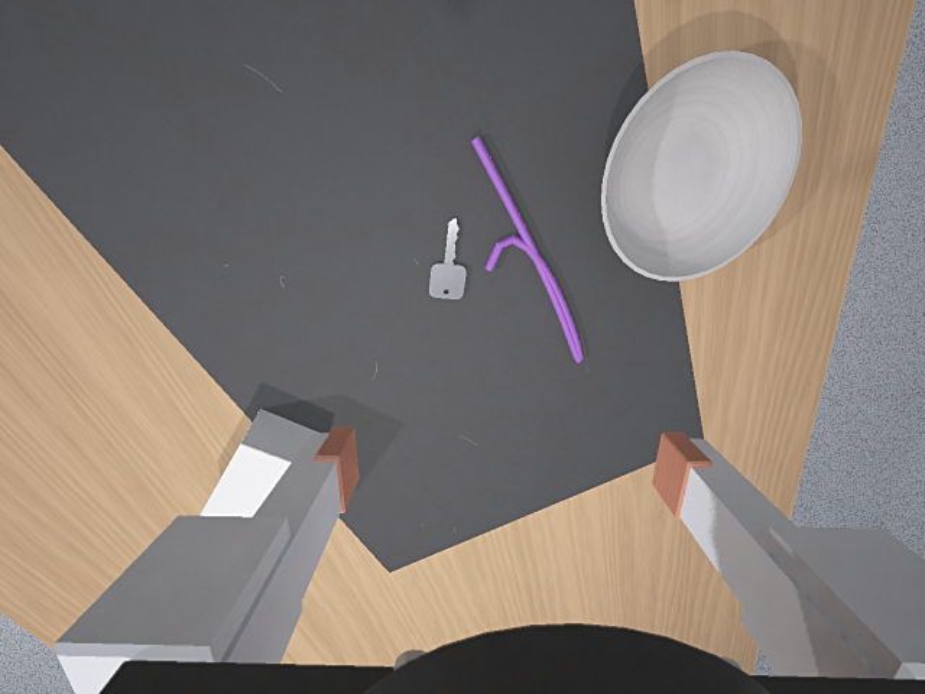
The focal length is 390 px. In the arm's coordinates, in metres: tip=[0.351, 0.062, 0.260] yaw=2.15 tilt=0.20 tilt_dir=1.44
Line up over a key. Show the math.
Key: at (448, 271)
Spot straight below the gripper: (444, 275)
Gap right in the image ~ 0.002 m
Gap up in the image ~ 0.003 m
Image right, in the arm's axes = (cos(yaw), sin(yaw)) = (cos(2.15), sin(2.15)) = (-0.547, 0.837)
Image up, in the arm's axes = (-sin(yaw), cos(yaw)) = (-0.837, -0.547)
Move = gap right * image right + gap up * image up = 0.002 * (-0.547, 0.837) + 0.003 * (-0.837, -0.547) = (-0.004, 0.000) m
New position = tip + move = (0.351, 0.062) + (-0.004, 0.000) = (0.347, 0.062) m
Distance to move = sqrt((-0.004)**2 + 0.000**2) = 0.004 m
Lined up before moving (within 0.02 m)? 0.004 < 0.02, so yes
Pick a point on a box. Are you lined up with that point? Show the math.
Box: at (256, 466)
Spot straight below the gripper: (444, 275)
Gap right in the image ~ -0.146 m
Gap up in the image ~ -0.129 m
Image right, in the arm's axes = (cos(yaw), sin(yaw)) = (cos(2.15), sin(2.15)) = (-0.547, 0.837)
Image up, in the arm's axes = (-sin(yaw), cos(yaw)) = (-0.837, -0.547)
Move = gap right * image right + gap up * image up = -0.146 * (-0.547, 0.837) + (-0.129) * (-0.837, -0.547) = (0.188, -0.052) m
New position = tip + move = (0.351, 0.062) + (0.188, -0.052) = (0.539, 0.010) m
Distance to move = sqrt(0.188**2 + (-0.052)**2) = 0.195 m
Lined up (within 0.02 m)? 0.195 >= 0.02, so no
